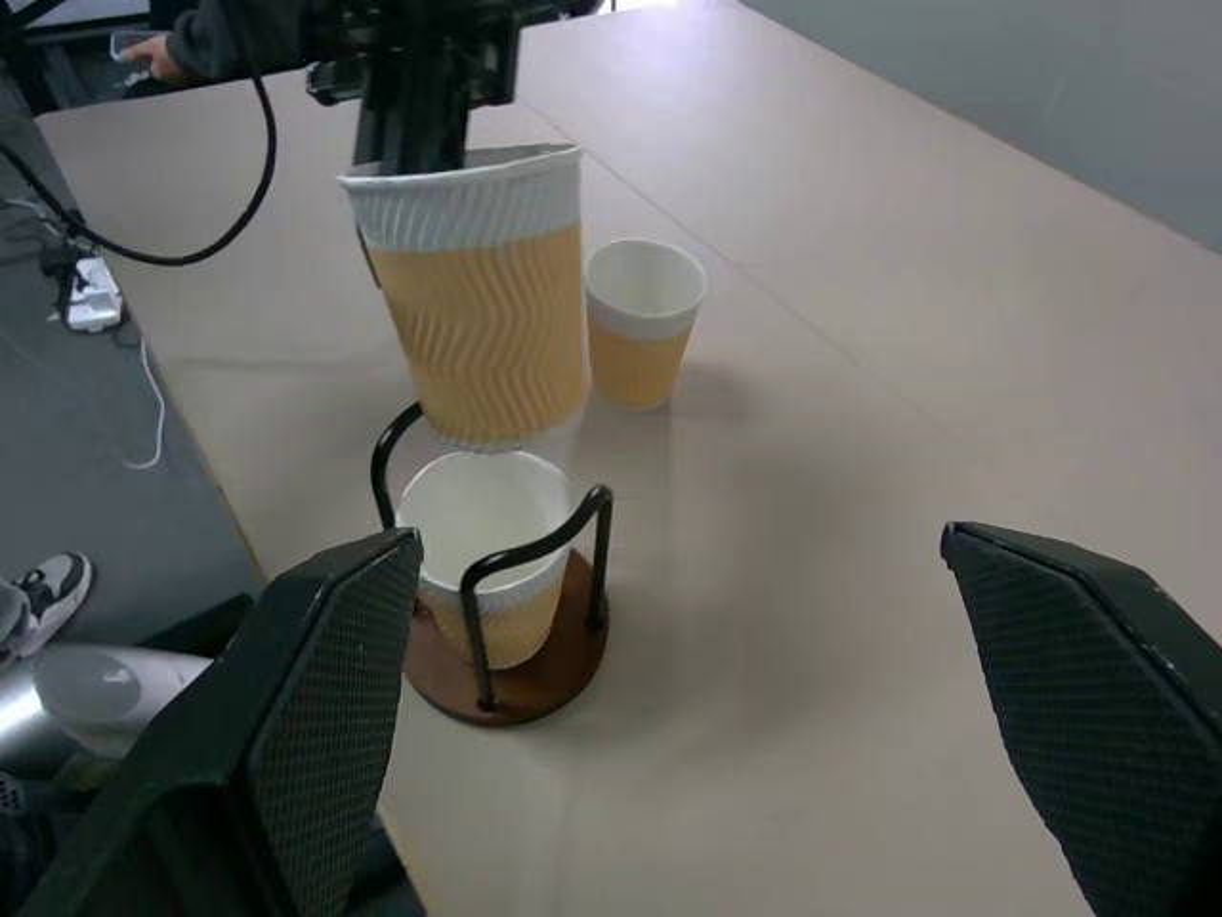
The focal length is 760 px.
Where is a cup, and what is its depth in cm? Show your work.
Position in the image: (642, 285)
Edge pixels: (645, 241), (645, 407)
Size in the image = 407 - 241 = 166 px
True size ≈ 9.7 cm
Distance from the camera = focal length × true size / size in the image = 760 × 9.7 / 166 = 44.4 cm
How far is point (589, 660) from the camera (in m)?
0.336
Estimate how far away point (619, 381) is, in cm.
44.5
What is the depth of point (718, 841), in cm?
31.3
